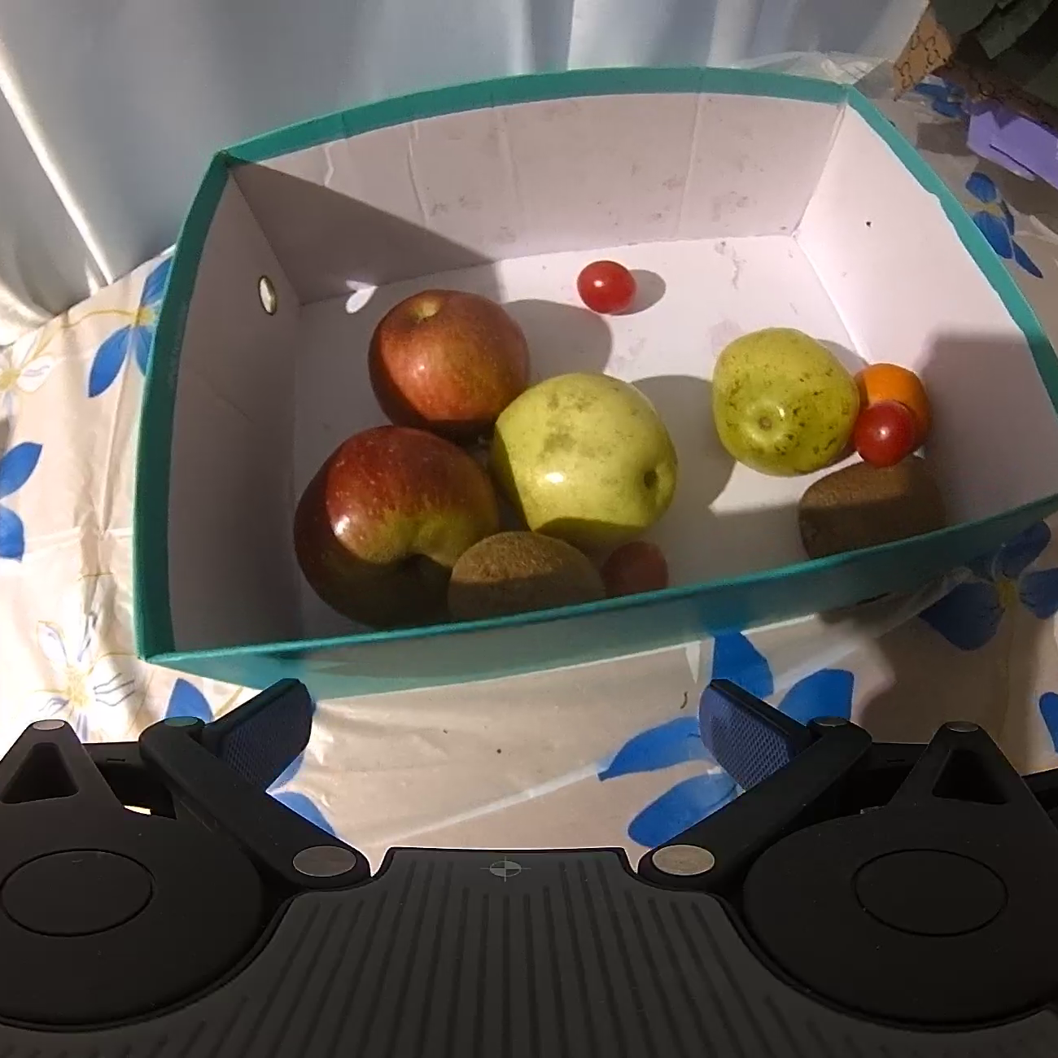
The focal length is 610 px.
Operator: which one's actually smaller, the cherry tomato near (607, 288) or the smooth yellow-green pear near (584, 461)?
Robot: cherry tomato
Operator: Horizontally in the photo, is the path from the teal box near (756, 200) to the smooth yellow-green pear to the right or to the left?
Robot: left
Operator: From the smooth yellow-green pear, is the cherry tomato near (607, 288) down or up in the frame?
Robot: up
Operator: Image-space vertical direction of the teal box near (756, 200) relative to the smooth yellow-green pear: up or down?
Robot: up
